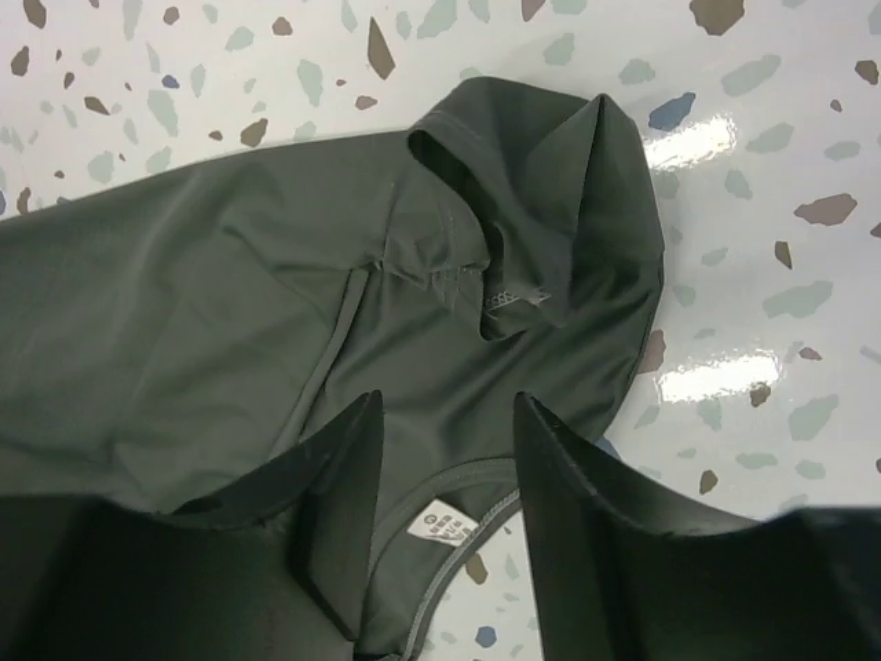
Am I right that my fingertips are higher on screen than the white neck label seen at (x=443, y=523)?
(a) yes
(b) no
a
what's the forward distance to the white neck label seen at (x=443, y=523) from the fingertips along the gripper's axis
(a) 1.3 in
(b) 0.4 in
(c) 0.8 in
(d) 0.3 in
a
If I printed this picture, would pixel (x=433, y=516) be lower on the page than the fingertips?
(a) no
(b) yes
b
